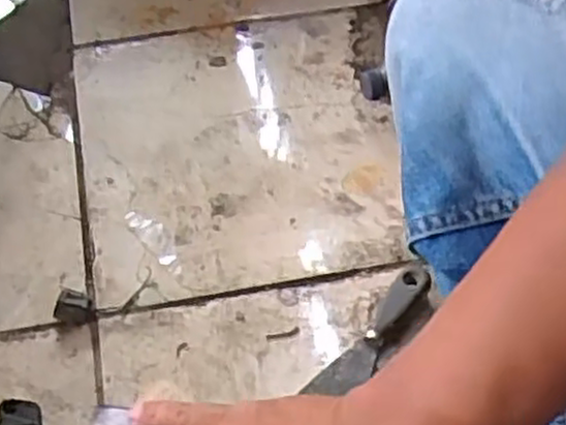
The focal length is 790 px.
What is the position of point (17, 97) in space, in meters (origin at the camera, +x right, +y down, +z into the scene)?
(-0.308, -0.133, 0.898)

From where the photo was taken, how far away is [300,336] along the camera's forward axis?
71.0 centimetres

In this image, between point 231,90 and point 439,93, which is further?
point 231,90

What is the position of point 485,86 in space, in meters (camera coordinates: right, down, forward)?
(0.096, -0.059, 0.377)

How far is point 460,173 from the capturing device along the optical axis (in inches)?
15.63

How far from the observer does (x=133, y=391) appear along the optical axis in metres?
0.67

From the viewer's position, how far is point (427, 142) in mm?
401

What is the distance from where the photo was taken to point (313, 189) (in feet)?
2.71

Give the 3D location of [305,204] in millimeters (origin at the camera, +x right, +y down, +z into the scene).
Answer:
(23, -8, 816)

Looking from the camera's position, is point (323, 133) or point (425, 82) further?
point (323, 133)

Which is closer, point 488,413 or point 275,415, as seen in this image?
point 488,413

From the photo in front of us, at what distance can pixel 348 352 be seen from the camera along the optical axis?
68.9 centimetres

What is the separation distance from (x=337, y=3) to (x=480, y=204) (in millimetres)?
691

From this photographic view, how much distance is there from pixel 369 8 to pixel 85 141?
1.371 feet

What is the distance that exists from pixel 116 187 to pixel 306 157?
0.678ft

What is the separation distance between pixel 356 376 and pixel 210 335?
135mm

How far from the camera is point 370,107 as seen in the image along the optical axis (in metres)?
0.91

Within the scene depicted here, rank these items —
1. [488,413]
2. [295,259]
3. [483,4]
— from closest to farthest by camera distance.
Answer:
1. [488,413]
2. [483,4]
3. [295,259]

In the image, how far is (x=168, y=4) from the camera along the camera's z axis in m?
1.01

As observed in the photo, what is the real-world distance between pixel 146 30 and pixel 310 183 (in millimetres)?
326

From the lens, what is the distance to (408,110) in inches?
15.96

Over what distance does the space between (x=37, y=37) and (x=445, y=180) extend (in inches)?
28.98

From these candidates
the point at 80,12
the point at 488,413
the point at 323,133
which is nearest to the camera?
the point at 488,413
